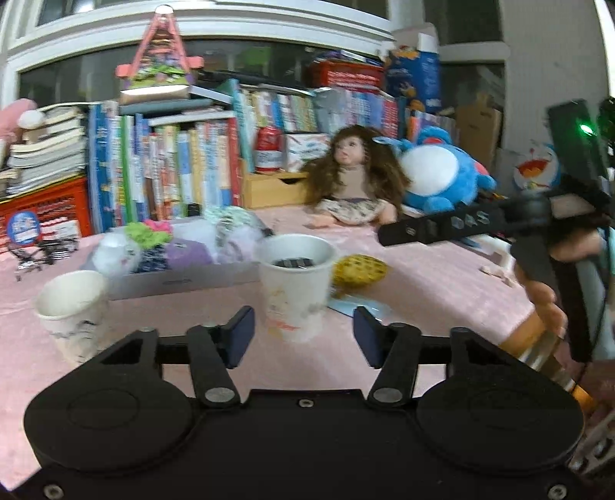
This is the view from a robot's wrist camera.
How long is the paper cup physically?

10.3 cm

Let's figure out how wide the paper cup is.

6.6 cm

